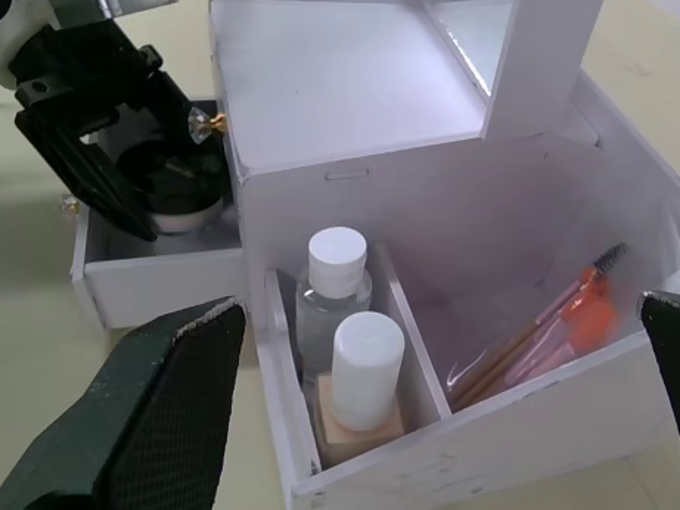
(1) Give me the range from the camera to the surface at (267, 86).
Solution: 0.299 meters
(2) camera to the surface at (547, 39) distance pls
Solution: 0.247 meters
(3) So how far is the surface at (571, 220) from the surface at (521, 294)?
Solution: 0.054 meters
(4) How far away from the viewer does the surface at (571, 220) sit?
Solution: 0.321 meters
